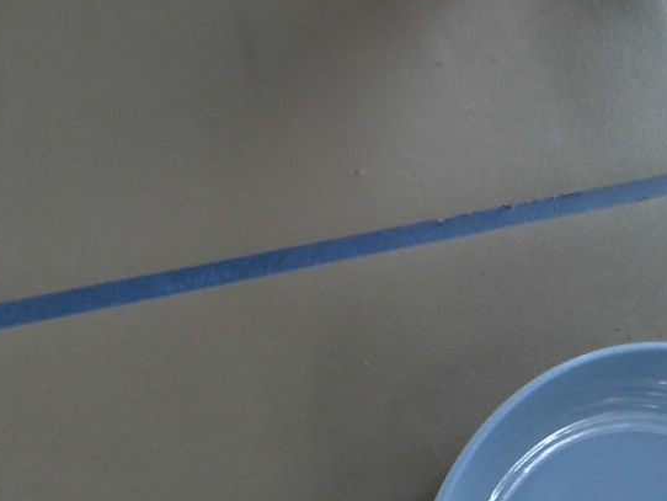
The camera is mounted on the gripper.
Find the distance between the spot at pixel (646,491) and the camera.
I'd say 205 mm.

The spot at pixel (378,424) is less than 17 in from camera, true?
Yes.

